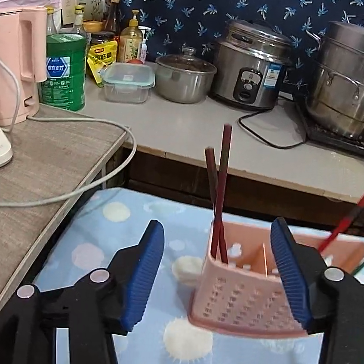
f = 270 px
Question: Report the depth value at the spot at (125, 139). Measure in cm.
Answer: Approximately 53.0 cm

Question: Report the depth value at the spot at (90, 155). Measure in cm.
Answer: Approximately 45.2 cm

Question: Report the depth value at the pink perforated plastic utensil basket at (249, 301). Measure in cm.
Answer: Approximately 24.8 cm

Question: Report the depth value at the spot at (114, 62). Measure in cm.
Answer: Approximately 81.7 cm

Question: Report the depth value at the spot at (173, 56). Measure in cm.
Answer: Approximately 72.9 cm

